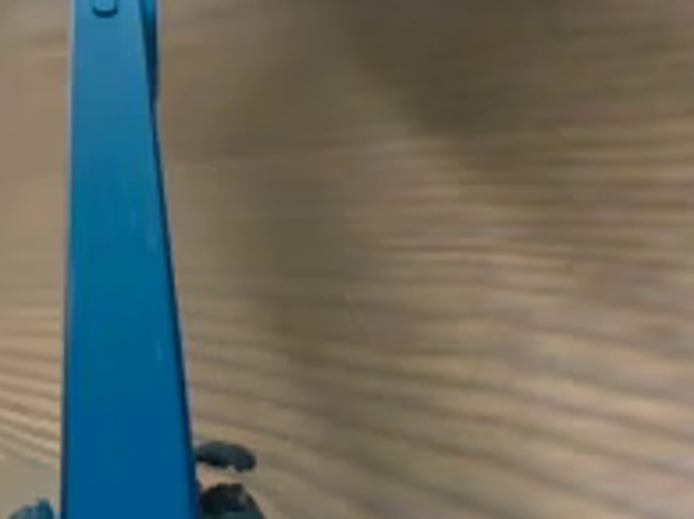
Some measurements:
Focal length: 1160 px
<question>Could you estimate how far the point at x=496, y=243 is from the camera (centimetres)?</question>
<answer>approximately 37.3 cm</answer>
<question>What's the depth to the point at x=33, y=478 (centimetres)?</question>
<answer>approximately 56.8 cm</answer>
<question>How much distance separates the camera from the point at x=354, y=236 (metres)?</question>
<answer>approximately 0.414 m</answer>
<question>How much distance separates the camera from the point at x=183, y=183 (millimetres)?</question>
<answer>approximately 479 mm</answer>
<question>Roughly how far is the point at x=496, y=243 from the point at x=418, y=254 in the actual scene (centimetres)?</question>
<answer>approximately 3.1 cm</answer>
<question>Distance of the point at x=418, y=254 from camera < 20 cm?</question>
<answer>no</answer>
